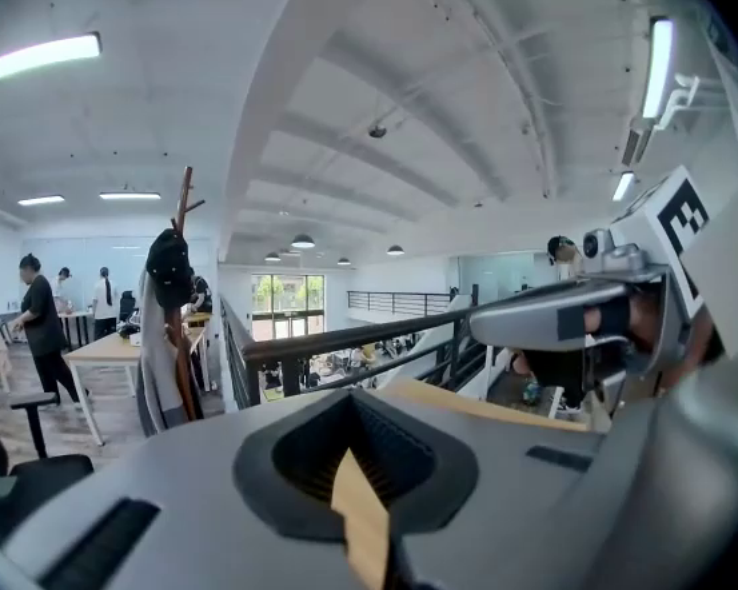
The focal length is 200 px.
Who's farther from the camera here, the point at x=477, y=166 or the point at x=320, y=282?
The point at x=320, y=282.

Compute the depth of the point at x=331, y=163 in camera coordinates.
347 centimetres.

distance camera the point at x=311, y=107
208 centimetres.

